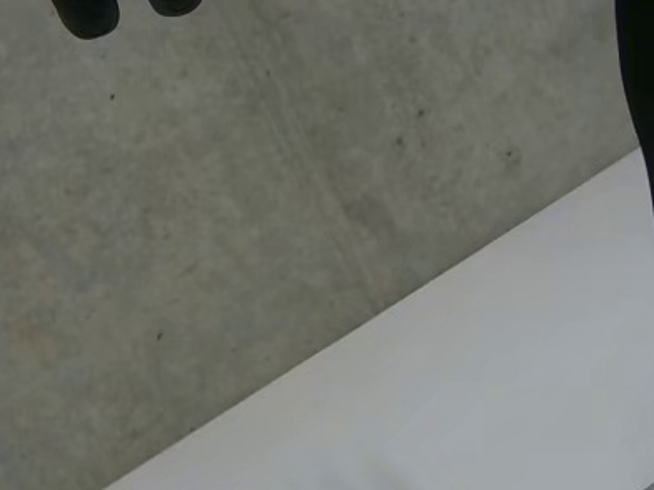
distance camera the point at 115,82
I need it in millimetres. 613 millimetres
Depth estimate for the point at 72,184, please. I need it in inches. 24.1 inches
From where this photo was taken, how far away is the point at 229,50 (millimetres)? 637 millimetres
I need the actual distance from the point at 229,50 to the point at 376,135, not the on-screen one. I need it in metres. 0.171 metres
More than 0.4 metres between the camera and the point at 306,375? yes
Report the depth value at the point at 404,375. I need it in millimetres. 548 millimetres
